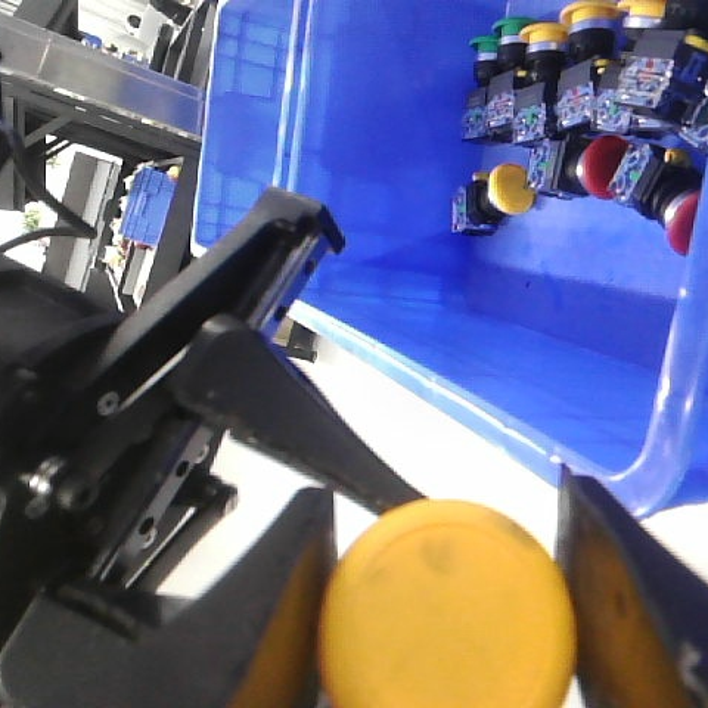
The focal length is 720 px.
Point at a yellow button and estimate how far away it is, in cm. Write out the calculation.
Position in the image: (449, 608)
Edge pixels: (325, 604), (570, 604)
Size in the image = 570 − 325 = 245 px
Actual size ≈ 3.4 cm
Distance = focal length × actual size ÷ size in the image = 720 × 3.4 ÷ 245 = 10.0 cm
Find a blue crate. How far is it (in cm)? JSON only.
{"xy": [685, 379], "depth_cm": 19.5}
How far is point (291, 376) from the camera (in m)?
0.177
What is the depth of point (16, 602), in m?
0.162
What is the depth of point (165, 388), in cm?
17.6
